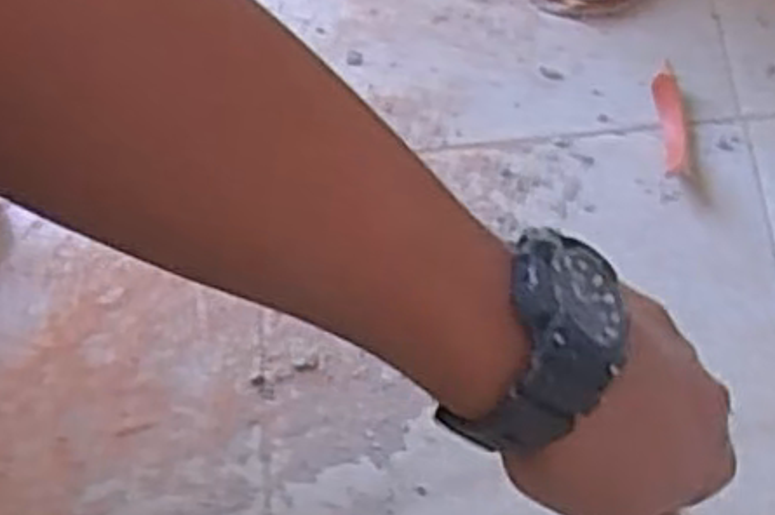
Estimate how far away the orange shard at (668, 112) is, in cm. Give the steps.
Endpoints: (662, 67), (683, 175)
True span ≈ 6.6 cm
Span in the image = √((683 - 662)² + (175 - 67)²) = 110 px
Focal length ≈ 1100 px
Depth = focal length · true span / span in the image = 1100 · 6.6 / 110 = 66.0 cm
